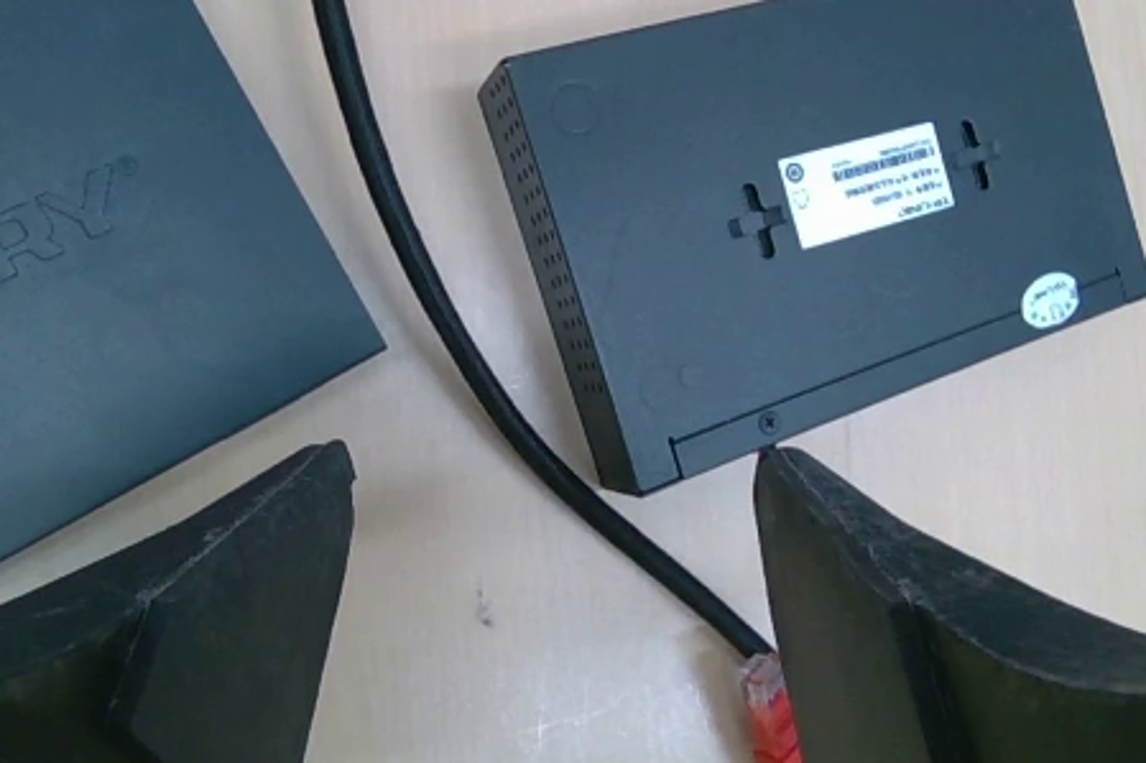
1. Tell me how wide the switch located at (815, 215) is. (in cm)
Approx. 10 centimeters
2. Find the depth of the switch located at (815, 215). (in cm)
Approx. 24 centimeters
